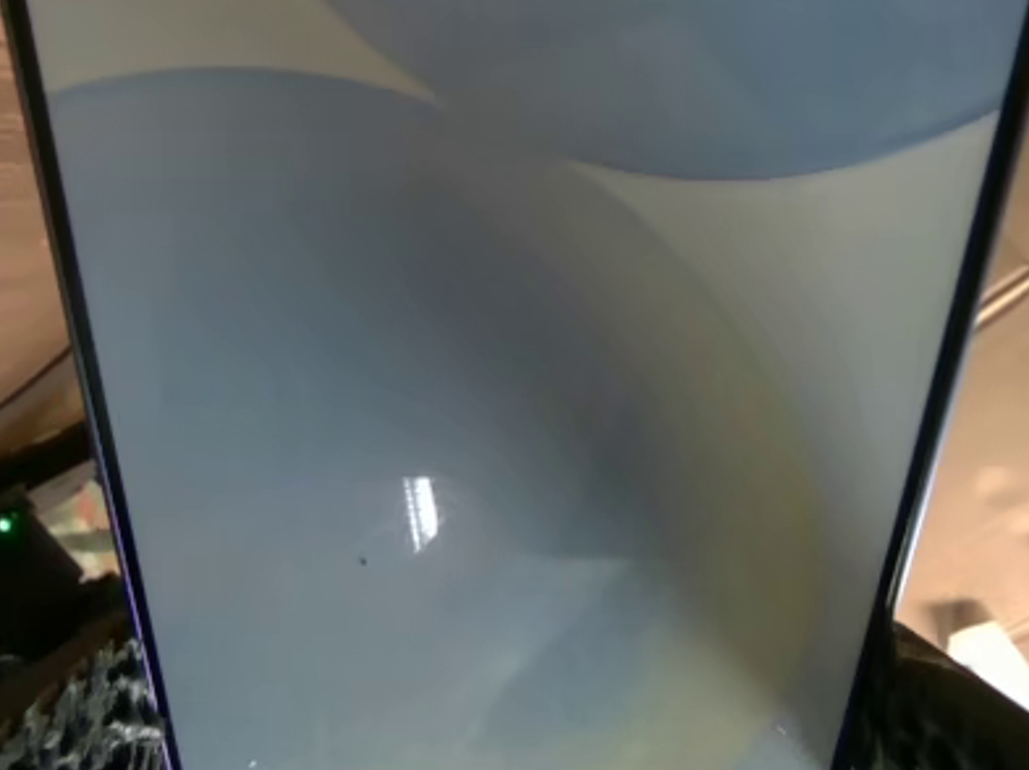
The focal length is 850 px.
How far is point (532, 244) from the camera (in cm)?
6.8
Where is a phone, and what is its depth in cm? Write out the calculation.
Location: (527, 158)
Endpoints: (77, 350), (962, 350)
Size in pixels = 962 - 77 = 885 px
Actual size ≈ 7.4 cm
Distance from the camera = focal length · actual size / size in pixels = 850 · 7.4 / 885 = 7.1 cm
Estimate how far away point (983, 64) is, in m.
0.06
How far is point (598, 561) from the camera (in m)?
0.08
